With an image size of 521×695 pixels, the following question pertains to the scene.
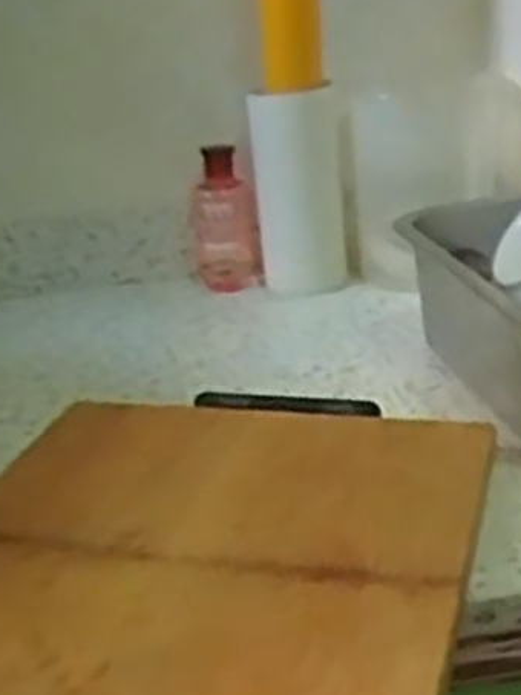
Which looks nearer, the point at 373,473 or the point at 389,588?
the point at 389,588

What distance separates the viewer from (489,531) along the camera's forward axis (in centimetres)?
60.4

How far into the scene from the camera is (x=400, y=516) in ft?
1.964

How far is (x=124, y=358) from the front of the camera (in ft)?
2.896

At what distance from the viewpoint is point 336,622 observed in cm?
50.7

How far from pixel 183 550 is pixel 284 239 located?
49.8 cm

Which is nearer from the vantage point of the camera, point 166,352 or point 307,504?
point 307,504

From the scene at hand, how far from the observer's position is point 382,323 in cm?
93.5

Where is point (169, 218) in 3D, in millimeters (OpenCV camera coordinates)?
(-83, -116, 1036)

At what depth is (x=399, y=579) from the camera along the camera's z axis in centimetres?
53.7

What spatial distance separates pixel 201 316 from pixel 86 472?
1.136ft

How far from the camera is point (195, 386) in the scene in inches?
32.67

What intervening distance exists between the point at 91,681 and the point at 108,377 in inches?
15.79

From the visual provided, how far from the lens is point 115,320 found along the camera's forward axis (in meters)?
0.962

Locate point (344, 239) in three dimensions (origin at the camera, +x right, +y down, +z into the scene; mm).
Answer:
(74, -96, 1044)

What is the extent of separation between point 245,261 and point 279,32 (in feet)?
0.646

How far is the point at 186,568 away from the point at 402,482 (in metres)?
0.144

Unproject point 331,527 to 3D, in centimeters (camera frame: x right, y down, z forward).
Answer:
(3.7, 9.4, 58.8)

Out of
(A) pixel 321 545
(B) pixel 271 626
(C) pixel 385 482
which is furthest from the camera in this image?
(C) pixel 385 482

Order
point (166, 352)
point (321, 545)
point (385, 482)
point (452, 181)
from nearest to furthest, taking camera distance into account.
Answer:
point (321, 545), point (385, 482), point (166, 352), point (452, 181)

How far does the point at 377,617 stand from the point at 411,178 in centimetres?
54.1

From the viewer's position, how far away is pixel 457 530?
586mm
